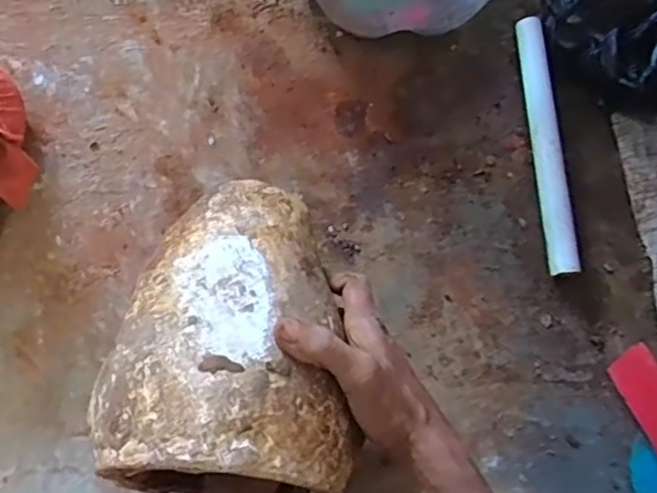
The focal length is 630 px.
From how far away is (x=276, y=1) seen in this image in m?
0.660

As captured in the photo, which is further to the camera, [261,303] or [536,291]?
[536,291]

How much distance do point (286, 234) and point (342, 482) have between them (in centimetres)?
17.5

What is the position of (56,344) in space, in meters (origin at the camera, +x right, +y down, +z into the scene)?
(-0.242, 0.088, 0.552)

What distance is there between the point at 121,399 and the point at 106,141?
304 millimetres

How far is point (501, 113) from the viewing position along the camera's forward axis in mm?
647

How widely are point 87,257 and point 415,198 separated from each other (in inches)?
12.52

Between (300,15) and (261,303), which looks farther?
(300,15)

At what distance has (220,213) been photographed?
0.476 metres

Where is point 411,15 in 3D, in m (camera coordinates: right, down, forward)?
(0.078, -0.219, 0.596)

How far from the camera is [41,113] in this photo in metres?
0.610

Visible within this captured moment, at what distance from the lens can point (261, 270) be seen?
43.8 centimetres

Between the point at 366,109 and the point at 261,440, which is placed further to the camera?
the point at 366,109

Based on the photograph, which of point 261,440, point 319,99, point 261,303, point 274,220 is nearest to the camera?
point 261,440

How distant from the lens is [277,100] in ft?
2.079

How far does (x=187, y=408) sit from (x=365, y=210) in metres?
0.294

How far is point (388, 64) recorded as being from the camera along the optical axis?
25.64 inches

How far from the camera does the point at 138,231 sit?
1.934 feet

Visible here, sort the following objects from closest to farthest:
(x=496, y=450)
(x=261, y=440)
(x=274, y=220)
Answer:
(x=261, y=440) → (x=274, y=220) → (x=496, y=450)

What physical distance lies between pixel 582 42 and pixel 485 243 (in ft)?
0.732

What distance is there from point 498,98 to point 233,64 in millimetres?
273

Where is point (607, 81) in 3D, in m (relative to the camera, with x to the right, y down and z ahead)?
(0.267, -0.159, 0.625)

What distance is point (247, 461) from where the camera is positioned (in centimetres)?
37.2
